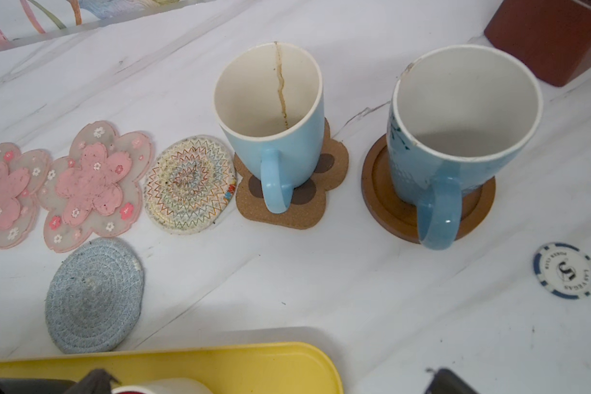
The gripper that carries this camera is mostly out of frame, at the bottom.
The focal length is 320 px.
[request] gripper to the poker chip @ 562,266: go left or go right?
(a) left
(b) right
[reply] b
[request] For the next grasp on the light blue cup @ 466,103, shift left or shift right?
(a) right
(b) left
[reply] a
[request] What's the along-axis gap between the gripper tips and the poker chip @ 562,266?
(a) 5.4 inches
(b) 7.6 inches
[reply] a
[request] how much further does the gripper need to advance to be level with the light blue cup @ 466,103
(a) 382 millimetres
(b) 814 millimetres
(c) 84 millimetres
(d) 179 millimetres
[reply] d
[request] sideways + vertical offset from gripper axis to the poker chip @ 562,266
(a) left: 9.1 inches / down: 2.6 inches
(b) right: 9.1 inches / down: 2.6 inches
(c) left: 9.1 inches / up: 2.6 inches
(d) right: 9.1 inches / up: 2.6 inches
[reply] b
